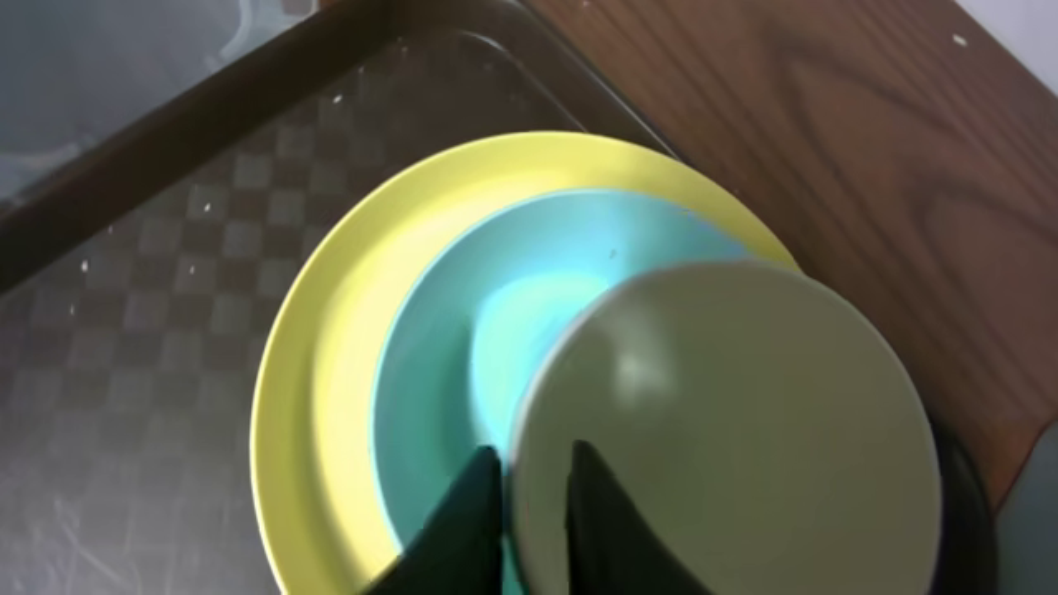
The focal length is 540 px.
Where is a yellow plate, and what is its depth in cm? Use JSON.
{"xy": [333, 547], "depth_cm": 15.2}
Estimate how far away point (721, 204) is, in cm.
19.0
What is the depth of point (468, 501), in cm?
7.0
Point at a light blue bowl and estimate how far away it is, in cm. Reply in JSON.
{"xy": [516, 278], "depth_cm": 17.5}
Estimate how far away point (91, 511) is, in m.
0.150
